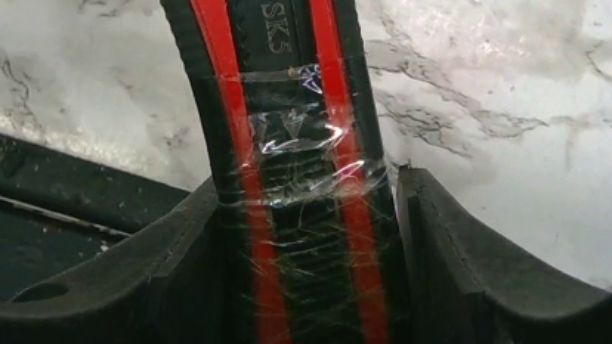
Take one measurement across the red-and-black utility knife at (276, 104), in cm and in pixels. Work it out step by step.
Physical size ≈ 3.0 cm
Edge pixels: (201, 117), (370, 90)
Apparent size = sqrt((370 - 201)^2 + (117 - 90)^2) = 171 px
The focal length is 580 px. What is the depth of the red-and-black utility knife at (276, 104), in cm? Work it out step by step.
Depth = focal length * physical size / apparent size = 580 * 3.0 / 171 = 10.2 cm
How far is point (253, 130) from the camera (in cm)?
9.8
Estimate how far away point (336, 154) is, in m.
0.103
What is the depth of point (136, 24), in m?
0.253
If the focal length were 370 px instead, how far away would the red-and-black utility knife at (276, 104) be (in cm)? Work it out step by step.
Depth = focal length * physical size / apparent size = 370 * 3.0 / 171 = 6.5 cm
